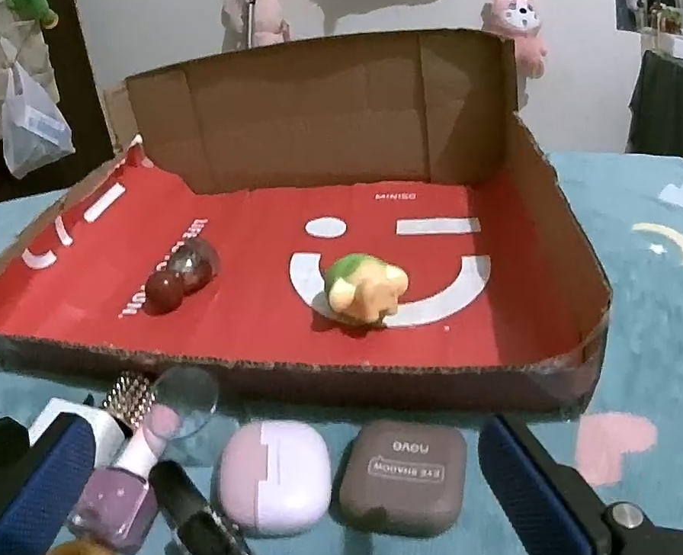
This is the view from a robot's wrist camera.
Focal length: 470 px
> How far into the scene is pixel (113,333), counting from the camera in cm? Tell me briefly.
I'd estimate 28.0 cm.
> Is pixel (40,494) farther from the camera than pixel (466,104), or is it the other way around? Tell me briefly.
That's pixel (466,104).
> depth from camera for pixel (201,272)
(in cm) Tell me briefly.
About 30.5 cm.
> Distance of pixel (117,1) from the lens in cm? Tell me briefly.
Its depth is about 124.1 cm.
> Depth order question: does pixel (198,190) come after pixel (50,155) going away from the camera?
no
